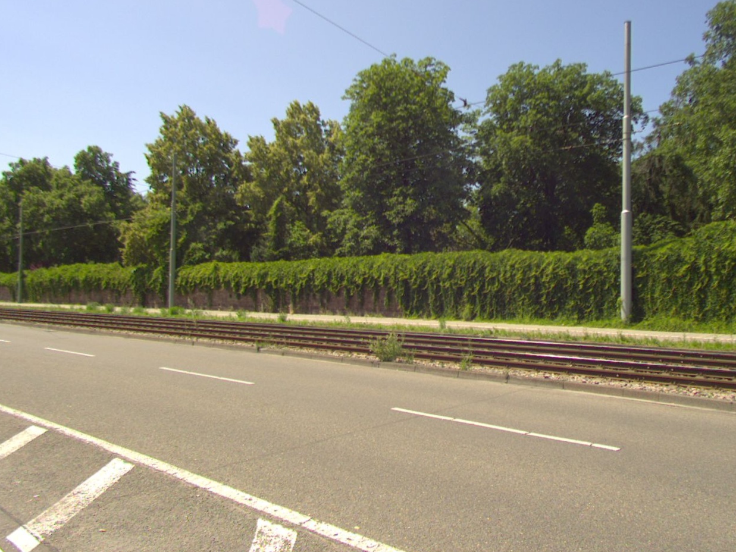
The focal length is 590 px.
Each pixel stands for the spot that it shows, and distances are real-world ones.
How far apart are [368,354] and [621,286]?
434 inches

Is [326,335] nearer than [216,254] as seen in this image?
Yes

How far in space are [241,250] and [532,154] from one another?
29.7 metres

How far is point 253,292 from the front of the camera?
118 feet

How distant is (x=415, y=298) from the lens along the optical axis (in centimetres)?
2709

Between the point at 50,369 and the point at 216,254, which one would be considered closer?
the point at 50,369

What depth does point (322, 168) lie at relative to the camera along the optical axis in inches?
1687

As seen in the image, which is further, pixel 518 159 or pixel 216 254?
pixel 216 254

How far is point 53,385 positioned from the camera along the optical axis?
9.58m

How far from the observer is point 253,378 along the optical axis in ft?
34.4

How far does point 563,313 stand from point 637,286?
2994 millimetres

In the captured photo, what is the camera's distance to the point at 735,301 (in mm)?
17828

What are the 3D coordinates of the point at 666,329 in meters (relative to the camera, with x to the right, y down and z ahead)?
(9.66, 1.67, 18.57)

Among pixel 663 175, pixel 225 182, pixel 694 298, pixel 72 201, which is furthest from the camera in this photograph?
pixel 72 201

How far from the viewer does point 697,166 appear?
36.3 m

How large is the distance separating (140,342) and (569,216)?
21972 millimetres

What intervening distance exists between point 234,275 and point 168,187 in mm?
13552

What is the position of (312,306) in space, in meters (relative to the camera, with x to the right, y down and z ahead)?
(-2.98, 1.58, 32.45)

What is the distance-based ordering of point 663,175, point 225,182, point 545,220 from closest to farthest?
point 545,220 → point 663,175 → point 225,182

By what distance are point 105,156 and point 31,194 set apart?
9.34 metres

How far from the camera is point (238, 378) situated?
10.4 m

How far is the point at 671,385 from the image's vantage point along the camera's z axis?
30.8 ft

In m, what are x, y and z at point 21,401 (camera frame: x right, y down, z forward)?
(-4.60, 1.63, 8.26)
